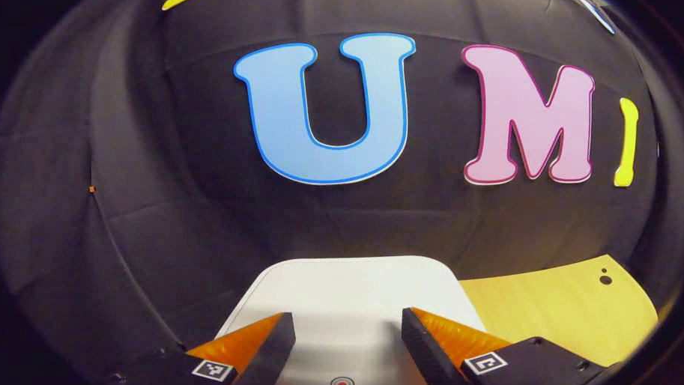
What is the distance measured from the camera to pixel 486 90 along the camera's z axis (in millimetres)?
329

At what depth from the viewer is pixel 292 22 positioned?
32.5 centimetres

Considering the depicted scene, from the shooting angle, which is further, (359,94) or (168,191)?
(168,191)

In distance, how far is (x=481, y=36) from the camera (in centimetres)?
29.1

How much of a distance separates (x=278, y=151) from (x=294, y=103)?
10.4 cm

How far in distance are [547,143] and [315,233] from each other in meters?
0.543

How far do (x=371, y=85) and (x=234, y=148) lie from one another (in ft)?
0.976

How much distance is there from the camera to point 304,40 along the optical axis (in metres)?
0.337

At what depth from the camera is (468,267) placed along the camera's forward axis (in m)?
0.514

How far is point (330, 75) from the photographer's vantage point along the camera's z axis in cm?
36.1

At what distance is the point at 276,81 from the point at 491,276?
723mm

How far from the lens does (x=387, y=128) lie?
0.390 metres

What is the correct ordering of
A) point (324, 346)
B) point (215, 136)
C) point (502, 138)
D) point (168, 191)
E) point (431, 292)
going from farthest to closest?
1. point (168, 191)
2. point (215, 136)
3. point (502, 138)
4. point (431, 292)
5. point (324, 346)

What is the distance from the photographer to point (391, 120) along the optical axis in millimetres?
383

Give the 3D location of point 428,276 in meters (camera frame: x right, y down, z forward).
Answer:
(0.088, 0.097, 0.220)

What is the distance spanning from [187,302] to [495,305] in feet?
2.746

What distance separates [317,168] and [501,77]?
1.306 feet

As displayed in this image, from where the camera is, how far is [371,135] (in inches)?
15.67

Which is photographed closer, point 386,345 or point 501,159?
point 386,345

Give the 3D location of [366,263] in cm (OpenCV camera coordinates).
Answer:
(2.7, 8.9, 25.5)

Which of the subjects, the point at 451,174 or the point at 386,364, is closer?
the point at 386,364

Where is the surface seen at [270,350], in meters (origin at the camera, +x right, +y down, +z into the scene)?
(-0.039, 0.096, 0.098)

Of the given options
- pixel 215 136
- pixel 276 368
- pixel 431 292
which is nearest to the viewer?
pixel 276 368
